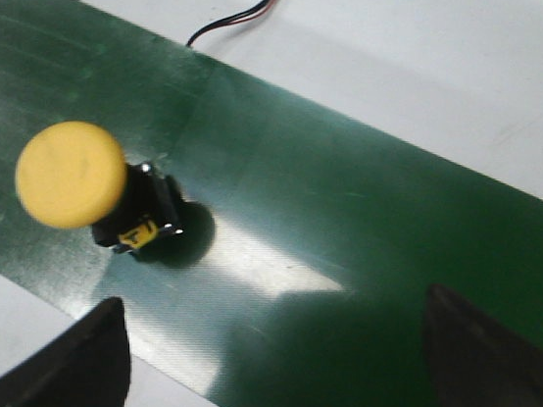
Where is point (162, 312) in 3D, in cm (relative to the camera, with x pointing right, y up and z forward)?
(-5.0, -5.0, 22.2)

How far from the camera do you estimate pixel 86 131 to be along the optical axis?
6.09 inches

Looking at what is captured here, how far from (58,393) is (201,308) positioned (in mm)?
141

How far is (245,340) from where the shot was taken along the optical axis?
0.708 feet

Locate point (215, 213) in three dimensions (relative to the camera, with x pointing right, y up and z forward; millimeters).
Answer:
(-27, -5, 229)

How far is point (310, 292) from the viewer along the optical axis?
0.218m

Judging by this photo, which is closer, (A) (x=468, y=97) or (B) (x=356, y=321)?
(B) (x=356, y=321)

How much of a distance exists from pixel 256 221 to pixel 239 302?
0.125 feet

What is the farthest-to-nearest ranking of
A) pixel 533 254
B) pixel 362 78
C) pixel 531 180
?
pixel 362 78
pixel 531 180
pixel 533 254

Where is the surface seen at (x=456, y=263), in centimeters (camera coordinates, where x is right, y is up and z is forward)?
(8.2, -2.6, 21.5)

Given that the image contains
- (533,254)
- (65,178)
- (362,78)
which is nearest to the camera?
(65,178)

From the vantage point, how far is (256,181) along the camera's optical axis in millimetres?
230

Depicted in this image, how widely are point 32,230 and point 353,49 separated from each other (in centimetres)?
22.1

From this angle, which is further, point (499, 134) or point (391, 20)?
point (391, 20)

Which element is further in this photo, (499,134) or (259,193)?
(499,134)

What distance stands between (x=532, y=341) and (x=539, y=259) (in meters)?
0.035

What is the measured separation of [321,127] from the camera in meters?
0.233

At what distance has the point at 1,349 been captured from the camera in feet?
0.972

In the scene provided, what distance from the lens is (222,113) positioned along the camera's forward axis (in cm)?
23.9

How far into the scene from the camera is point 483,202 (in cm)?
21.8

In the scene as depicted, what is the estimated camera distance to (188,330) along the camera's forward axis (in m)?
0.219

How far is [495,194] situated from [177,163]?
0.148 meters

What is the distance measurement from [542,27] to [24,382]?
34.4 cm
